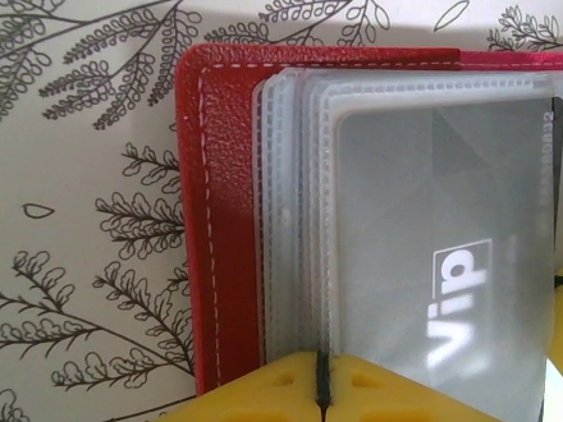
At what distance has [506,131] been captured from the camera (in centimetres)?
9.8

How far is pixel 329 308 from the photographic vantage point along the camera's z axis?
89 mm

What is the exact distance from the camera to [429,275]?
0.097m

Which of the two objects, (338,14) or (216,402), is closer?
(216,402)

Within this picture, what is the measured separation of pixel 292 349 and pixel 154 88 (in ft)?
0.173

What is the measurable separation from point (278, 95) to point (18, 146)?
0.041 m

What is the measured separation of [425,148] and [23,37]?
6.9cm

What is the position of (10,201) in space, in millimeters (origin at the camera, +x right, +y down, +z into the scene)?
(-42, -2, 80)

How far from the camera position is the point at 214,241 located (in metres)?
0.087

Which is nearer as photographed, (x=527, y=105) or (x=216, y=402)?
(x=216, y=402)

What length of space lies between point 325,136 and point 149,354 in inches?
1.98

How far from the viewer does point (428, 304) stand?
98mm

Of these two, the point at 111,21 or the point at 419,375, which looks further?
the point at 419,375

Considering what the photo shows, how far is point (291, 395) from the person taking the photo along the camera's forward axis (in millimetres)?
74

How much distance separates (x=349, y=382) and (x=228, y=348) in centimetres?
2.5

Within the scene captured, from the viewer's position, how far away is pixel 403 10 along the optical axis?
99mm

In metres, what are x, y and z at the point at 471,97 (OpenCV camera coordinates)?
(0.036, -0.022, 0.093)

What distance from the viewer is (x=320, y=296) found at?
8.9 cm

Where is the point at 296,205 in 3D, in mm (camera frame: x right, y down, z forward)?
(3, -1, 87)

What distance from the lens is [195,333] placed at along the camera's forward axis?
0.091 meters
